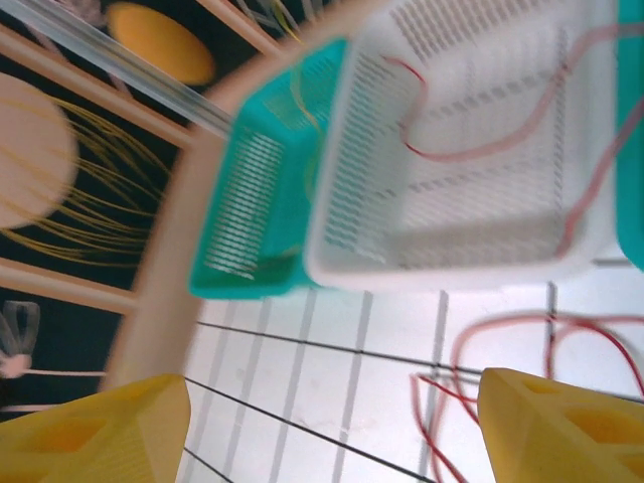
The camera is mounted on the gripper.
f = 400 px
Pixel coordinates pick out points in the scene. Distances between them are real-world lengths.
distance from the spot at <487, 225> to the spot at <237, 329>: 42.6cm
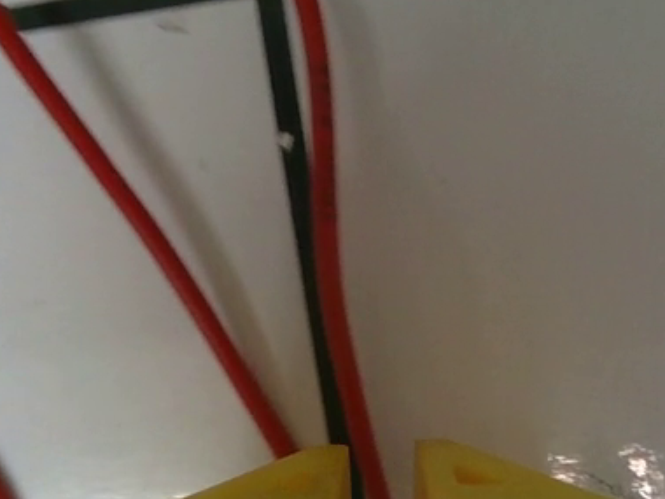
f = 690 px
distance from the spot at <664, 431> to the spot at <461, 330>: 3.4cm
